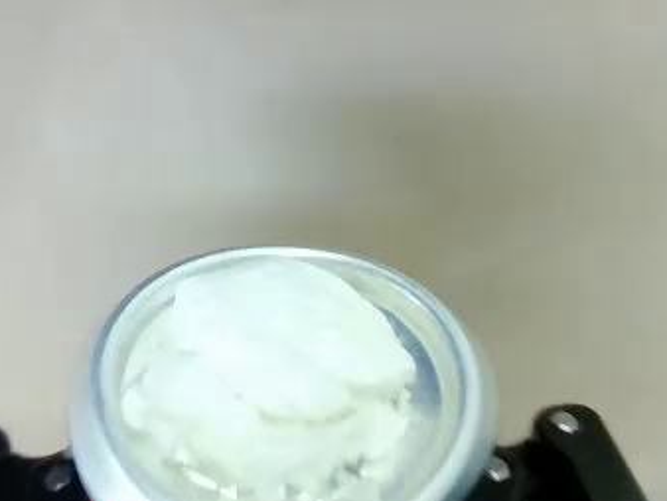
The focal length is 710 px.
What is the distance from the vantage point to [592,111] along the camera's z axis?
0.245 metres

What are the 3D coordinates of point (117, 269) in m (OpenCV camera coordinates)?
(-0.081, 0.008, 0.262)

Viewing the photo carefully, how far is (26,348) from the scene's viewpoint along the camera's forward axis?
27.3 cm

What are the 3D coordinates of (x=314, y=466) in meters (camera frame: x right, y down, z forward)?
(-0.002, 0.029, 0.093)

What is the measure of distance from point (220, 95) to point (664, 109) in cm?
16.3

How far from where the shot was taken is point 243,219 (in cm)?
25.7

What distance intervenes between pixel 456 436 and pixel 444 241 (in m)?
0.165

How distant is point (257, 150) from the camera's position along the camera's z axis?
0.250 metres

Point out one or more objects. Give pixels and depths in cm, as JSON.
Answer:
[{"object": "red can", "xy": [283, 419], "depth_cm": 9.6}]

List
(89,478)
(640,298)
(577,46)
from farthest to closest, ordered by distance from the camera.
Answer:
(640,298) > (577,46) > (89,478)

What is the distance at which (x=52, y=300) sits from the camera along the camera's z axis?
266 millimetres

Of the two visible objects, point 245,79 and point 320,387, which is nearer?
point 320,387

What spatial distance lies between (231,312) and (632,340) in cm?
21.3

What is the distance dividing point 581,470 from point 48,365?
0.232 m

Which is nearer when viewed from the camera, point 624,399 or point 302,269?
point 302,269

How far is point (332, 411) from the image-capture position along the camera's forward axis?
0.097 meters

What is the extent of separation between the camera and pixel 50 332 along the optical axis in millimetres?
270

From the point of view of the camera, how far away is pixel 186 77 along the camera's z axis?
242 millimetres
